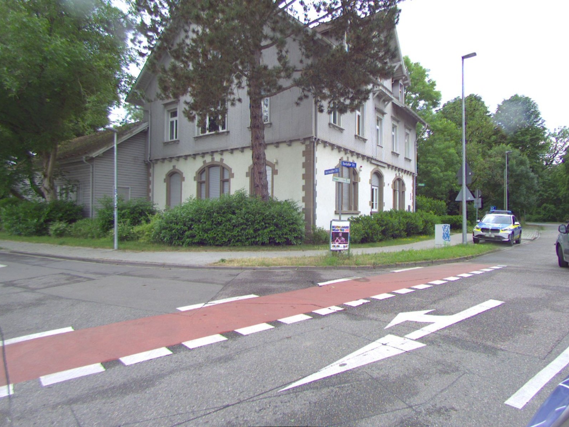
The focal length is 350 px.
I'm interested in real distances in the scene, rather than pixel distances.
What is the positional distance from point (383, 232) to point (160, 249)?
1074 cm

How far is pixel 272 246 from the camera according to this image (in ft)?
44.9

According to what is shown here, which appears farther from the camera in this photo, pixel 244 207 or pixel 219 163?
pixel 219 163

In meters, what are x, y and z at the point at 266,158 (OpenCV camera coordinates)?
(-0.91, -2.69, 17.88)

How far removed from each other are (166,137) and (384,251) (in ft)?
52.7

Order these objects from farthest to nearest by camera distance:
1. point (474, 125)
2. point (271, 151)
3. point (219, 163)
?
point (474, 125) → point (219, 163) → point (271, 151)

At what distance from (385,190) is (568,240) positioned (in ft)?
47.0

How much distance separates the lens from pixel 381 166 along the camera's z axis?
918 inches

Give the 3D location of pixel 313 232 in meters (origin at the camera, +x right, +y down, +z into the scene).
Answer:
(1.23, 0.78, 15.19)

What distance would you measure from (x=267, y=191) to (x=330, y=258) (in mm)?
5431

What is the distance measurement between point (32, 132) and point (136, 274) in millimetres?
15708

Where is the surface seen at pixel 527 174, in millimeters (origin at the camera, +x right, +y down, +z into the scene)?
(32060, -4958, 46263)

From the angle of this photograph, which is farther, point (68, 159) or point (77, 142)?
point (77, 142)

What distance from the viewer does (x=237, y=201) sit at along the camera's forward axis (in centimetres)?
1439

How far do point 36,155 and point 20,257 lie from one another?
1313cm

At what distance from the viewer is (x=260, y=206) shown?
1371 centimetres

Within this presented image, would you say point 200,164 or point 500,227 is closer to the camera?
point 500,227

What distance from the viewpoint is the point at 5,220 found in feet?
68.0

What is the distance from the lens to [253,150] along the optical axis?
47.8ft

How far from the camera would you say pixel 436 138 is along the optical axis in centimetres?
4257

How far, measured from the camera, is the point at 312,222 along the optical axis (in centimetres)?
1625

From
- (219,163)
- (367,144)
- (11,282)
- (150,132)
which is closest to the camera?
(11,282)

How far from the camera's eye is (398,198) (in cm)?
2686
